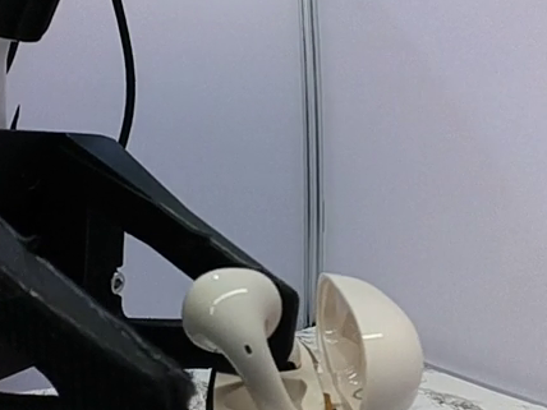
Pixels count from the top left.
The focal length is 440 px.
In the comparison between point (349, 54) and point (148, 50), the closer to the camera is point (148, 50).
In the depth comparison of point (361, 317) and point (97, 107), the closer one is point (361, 317).
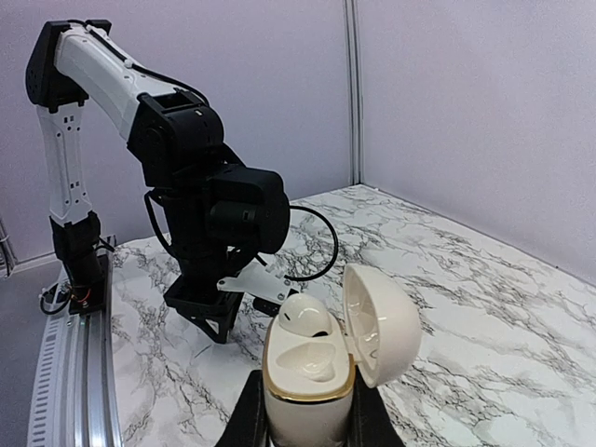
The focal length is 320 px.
In the depth comparison of point (71, 416) and point (377, 55), the closer one is point (71, 416).
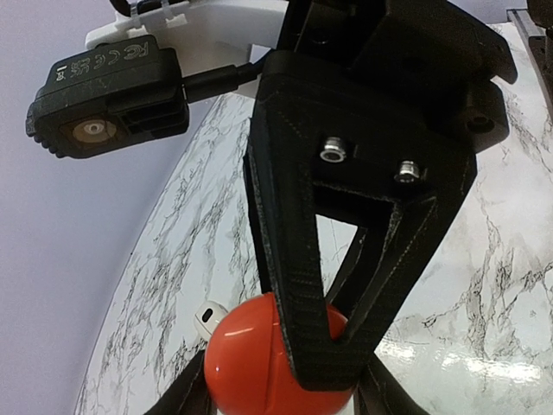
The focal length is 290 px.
In the depth comparison of point (308, 146) and point (218, 233), the closer one is point (308, 146).
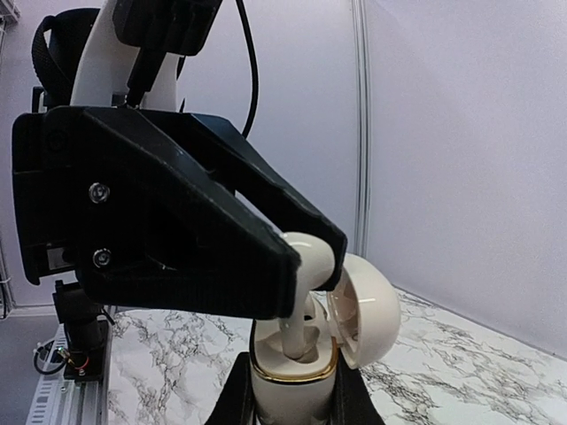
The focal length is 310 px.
In the depth comparison of point (261, 135) and point (221, 164), the closer one is point (221, 164).
